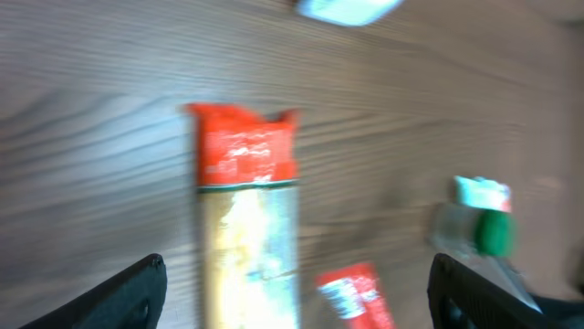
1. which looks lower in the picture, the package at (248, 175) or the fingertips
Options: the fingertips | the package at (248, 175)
the fingertips
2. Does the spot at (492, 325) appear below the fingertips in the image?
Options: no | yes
yes
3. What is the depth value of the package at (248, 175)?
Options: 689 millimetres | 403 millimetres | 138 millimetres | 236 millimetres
236 millimetres
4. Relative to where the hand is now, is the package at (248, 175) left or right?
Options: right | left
left
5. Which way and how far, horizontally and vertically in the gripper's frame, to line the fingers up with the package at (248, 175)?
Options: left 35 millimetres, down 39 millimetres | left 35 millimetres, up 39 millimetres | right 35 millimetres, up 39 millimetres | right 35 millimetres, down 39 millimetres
left 35 millimetres, down 39 millimetres
